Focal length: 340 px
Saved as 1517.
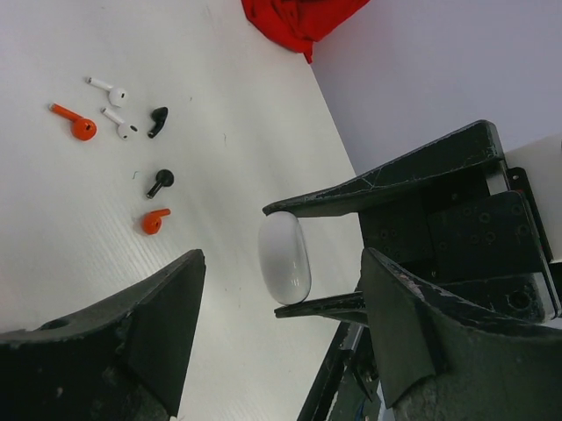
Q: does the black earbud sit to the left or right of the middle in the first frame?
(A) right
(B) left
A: (B)
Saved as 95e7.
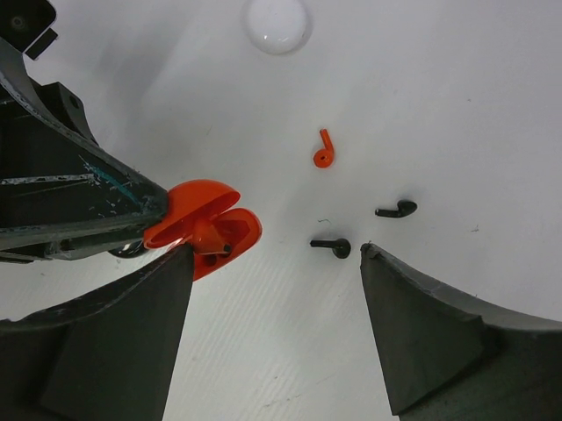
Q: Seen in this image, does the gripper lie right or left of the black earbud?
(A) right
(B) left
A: (B)
